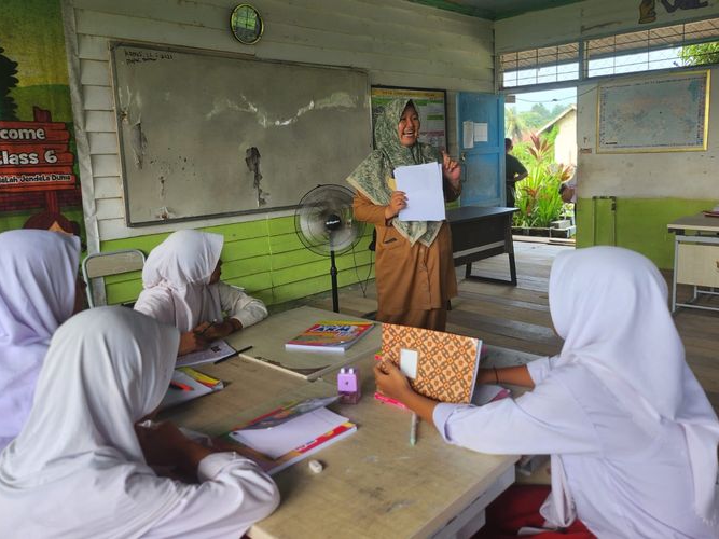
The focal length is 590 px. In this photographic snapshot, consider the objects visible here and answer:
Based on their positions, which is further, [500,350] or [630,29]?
[630,29]

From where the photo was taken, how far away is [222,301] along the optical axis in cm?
265

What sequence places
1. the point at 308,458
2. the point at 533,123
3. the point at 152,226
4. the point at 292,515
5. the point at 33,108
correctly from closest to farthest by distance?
the point at 292,515 < the point at 308,458 < the point at 33,108 < the point at 152,226 < the point at 533,123

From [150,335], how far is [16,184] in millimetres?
2815

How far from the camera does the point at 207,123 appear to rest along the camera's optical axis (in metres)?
4.31

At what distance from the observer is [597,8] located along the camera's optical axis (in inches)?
239

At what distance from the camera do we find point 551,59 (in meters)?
6.55

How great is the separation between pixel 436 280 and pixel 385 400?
1.53 m

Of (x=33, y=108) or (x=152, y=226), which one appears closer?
(x=33, y=108)

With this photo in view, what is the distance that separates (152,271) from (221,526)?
155 cm

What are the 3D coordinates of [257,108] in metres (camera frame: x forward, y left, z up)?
(4.61, 0.80, 1.27)

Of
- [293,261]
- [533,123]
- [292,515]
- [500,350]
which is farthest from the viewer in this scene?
[533,123]

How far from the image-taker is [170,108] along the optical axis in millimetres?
4096

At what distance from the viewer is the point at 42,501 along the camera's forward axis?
0.99m

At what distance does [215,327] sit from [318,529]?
1.32 metres

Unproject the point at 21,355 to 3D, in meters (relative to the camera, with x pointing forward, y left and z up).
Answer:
(1.55, 0.89, -0.22)

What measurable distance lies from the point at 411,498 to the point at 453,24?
20.6 ft

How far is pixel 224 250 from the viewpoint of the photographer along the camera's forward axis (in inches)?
180

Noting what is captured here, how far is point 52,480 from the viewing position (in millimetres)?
999

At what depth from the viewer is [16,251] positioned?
65.3 inches

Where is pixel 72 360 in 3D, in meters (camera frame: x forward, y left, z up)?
(1.03, 0.50, -0.16)

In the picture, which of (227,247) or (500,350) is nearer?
(500,350)

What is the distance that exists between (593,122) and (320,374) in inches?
216
